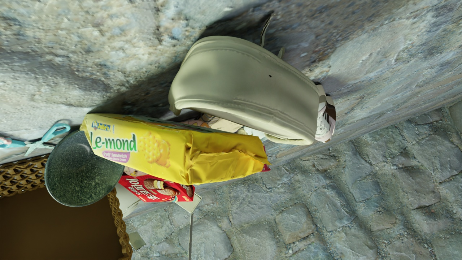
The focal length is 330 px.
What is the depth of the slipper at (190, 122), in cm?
62.6
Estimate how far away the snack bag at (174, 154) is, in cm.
47.5
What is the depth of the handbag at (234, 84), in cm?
46.2
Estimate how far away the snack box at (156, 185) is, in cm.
76.2
